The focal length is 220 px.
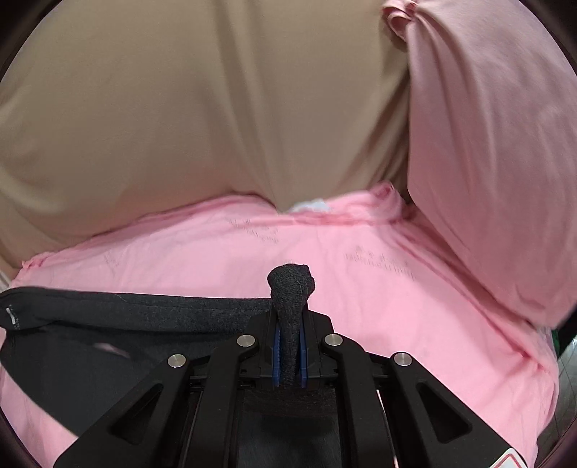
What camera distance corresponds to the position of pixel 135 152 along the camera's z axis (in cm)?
29.9

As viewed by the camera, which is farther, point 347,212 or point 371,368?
point 347,212

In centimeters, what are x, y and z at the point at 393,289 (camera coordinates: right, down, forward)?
(13.1, 6.6, 25.8)

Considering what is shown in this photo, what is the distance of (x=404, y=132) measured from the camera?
1.039ft

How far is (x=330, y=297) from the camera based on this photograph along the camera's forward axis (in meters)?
0.269

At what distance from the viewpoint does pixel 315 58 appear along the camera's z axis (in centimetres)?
25.7

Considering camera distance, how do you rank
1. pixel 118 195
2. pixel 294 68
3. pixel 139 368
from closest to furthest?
pixel 139 368, pixel 294 68, pixel 118 195

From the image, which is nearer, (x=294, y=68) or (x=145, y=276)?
(x=294, y=68)

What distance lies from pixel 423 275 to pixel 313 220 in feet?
0.692

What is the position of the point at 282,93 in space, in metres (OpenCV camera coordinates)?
(-0.011, -0.213, 0.284)

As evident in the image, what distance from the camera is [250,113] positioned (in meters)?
0.299

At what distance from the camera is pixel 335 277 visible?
29.8 cm

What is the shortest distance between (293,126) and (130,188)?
12.51 inches

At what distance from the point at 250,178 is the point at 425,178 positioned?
298 millimetres

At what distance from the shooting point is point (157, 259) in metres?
0.411

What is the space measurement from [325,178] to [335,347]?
33.5 cm

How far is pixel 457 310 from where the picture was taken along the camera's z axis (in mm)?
202
